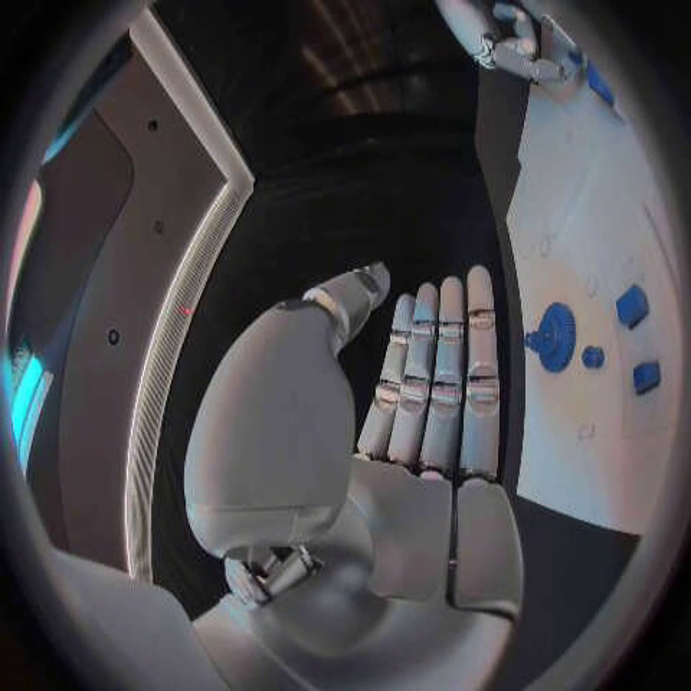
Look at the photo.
From where the picture was taken, the surface at x=334, y=193 is about 863 mm away.
In this image, the depth of the surface at x=190, y=225 is roughly 1043 mm.
From the viewpoint, the surface at x=233, y=163 is farther than the surface at x=359, y=200 by approximately 342 mm.
The distance from the camera to the surface at x=408, y=246 comes out to 630 mm.
Seen from the camera, the surface at x=344, y=189 lies at a depth of 845 mm.
The camera is separated from the surface at x=173, y=343 by 1053 mm.
